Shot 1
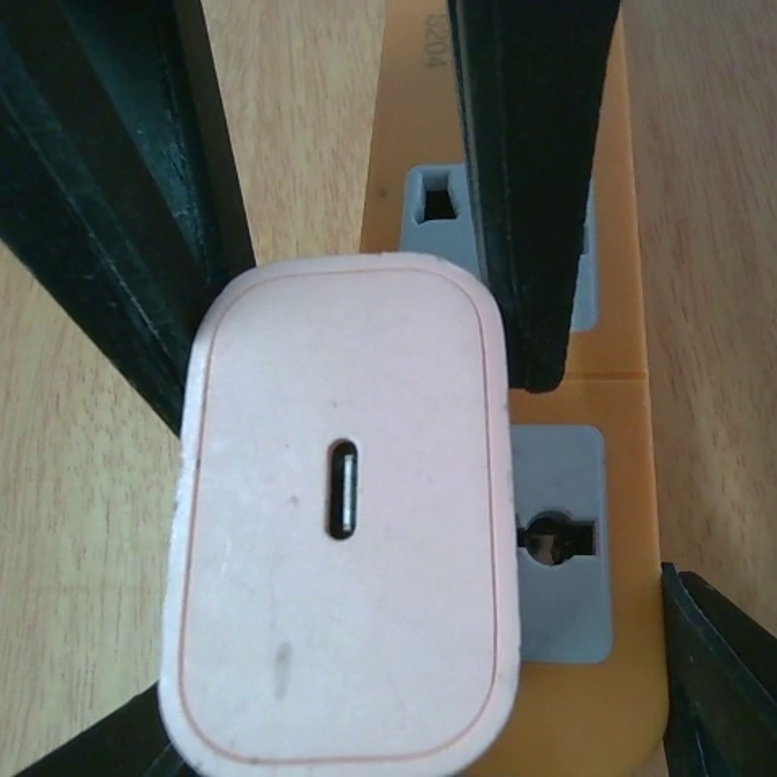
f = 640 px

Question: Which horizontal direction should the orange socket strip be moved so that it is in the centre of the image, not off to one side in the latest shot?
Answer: left

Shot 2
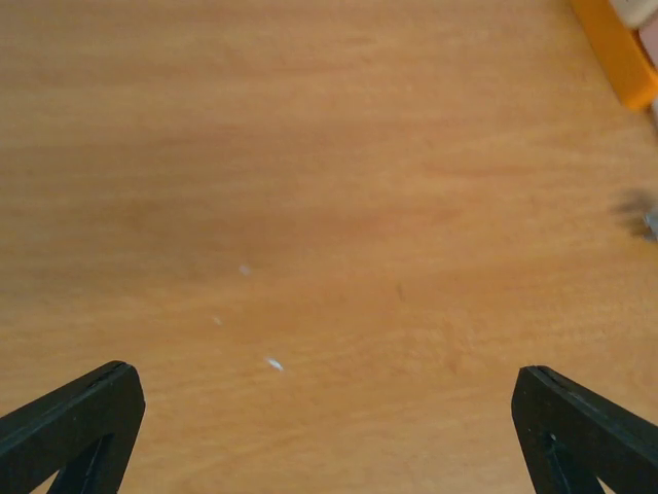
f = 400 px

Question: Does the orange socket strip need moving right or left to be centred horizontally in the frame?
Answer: left

